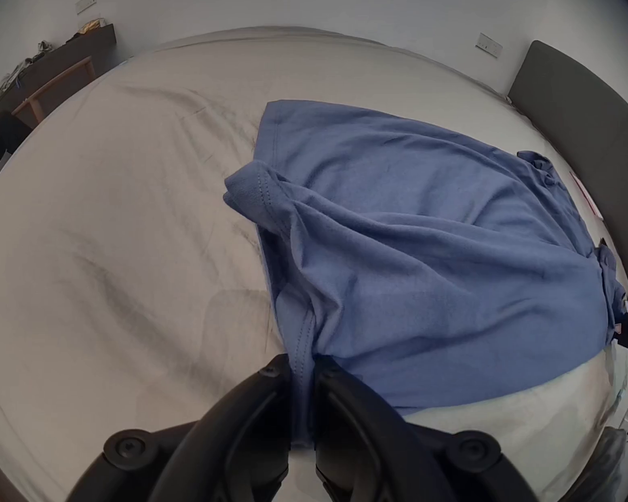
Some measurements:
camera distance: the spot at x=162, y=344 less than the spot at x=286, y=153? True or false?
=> true
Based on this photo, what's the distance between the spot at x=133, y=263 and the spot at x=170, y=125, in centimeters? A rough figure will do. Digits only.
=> 19
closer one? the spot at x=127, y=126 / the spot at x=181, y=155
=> spot at x=181, y=155
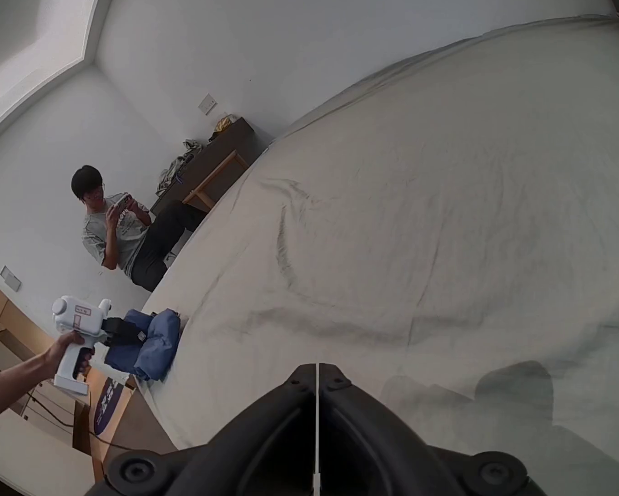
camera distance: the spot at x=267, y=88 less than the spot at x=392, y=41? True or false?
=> false
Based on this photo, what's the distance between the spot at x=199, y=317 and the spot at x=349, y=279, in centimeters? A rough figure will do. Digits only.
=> 32
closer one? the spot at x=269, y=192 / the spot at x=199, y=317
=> spot at x=199, y=317
